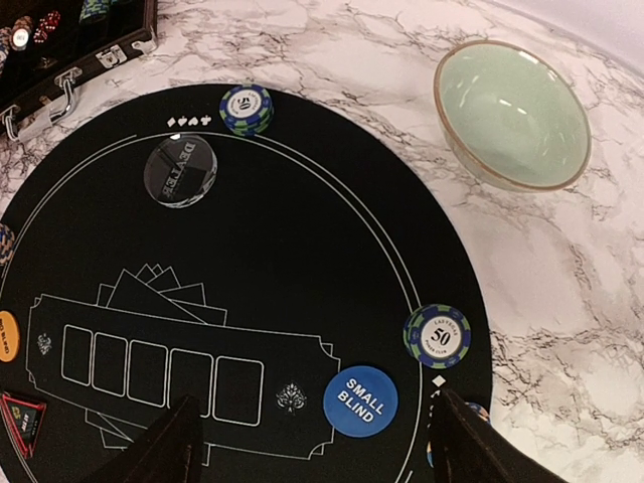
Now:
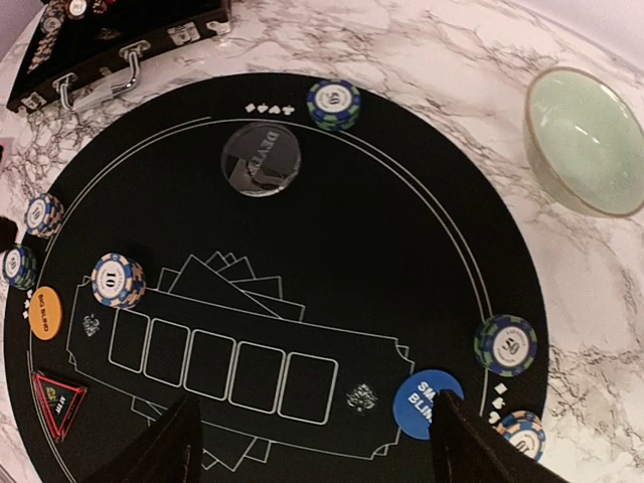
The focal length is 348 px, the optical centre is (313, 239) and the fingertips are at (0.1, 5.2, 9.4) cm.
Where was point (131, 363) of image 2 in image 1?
[81, 377]
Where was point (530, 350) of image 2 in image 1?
[464, 339]
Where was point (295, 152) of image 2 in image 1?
[211, 160]
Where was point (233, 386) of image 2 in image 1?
[170, 393]
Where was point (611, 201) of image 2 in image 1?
[545, 173]
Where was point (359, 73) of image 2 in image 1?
[275, 75]
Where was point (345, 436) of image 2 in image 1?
[280, 436]
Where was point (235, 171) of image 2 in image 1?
[157, 185]
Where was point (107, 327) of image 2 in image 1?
[57, 344]
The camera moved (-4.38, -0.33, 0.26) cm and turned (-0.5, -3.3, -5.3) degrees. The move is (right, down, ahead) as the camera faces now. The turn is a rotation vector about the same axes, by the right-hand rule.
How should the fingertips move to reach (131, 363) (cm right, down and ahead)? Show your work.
Same point in image 1: (81, 377)
Lens distortion: too large to triangulate
Depth ≈ 23.1 cm
Right of the camera ≈ -14.0 cm
Down from the camera ≈ 9.6 cm
Offset = (right, down, depth) - fingertips = (-14.0, 9.6, 23.1) - (0.1, 5.2, 9.4) = (-14.1, 4.4, 13.7) cm
Between the fingers? no
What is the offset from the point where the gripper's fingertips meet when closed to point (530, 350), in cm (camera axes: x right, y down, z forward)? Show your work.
Same point in image 1: (464, 339)
Lens distortion: too large to triangulate
Depth ≈ 19.1 cm
Right of the camera ≈ 14.4 cm
Down from the camera ≈ 7.4 cm
Offset = (right, down, depth) - fingertips = (14.4, 7.4, 19.1) - (0.1, 5.2, 9.4) = (14.3, 2.2, 9.7) cm
Between the fingers? no
